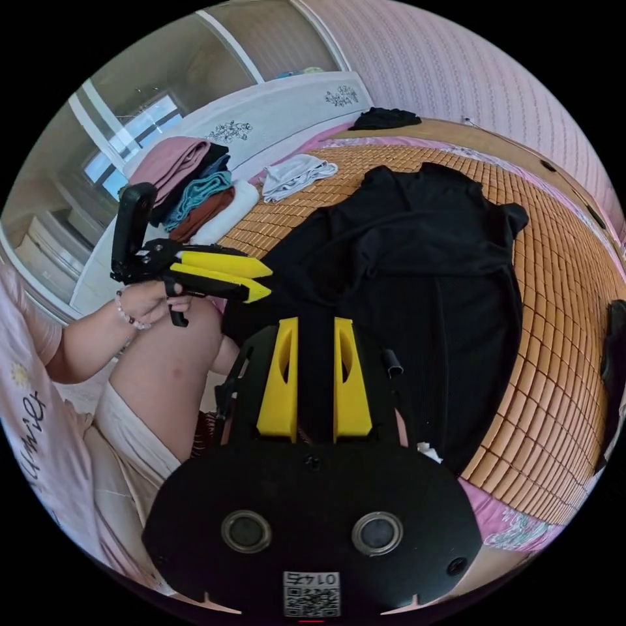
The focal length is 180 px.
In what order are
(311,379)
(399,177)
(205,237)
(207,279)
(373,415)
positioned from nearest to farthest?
(373,415), (207,279), (311,379), (399,177), (205,237)

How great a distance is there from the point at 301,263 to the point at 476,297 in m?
0.296

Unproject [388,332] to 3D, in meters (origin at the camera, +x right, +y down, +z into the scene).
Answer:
(0.095, 0.017, 0.224)

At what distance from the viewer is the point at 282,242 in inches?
14.89

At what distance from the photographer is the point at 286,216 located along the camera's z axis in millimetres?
460

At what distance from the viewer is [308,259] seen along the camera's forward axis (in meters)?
0.331

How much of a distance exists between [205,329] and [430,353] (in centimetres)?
43.3

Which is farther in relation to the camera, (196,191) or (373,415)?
(196,191)

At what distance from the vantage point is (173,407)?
0.260 meters

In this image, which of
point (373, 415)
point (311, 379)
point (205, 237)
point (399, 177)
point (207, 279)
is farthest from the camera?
point (205, 237)

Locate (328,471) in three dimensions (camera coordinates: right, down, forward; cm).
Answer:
(0.4, 4.3, 4.2)

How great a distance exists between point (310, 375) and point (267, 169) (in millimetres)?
848

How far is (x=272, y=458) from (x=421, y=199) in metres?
0.479

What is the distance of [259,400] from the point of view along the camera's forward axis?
67mm

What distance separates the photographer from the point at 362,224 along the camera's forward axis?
313 mm

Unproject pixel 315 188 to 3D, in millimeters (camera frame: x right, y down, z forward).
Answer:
(5, -418, 500)

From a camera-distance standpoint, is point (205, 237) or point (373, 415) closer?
point (373, 415)

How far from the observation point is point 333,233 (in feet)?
1.087

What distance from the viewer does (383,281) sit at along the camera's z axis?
25.6cm

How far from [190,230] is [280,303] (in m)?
0.463

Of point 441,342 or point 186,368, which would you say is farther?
point 186,368

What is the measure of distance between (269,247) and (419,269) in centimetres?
33.3

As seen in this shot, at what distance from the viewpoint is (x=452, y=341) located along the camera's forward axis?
0.622ft
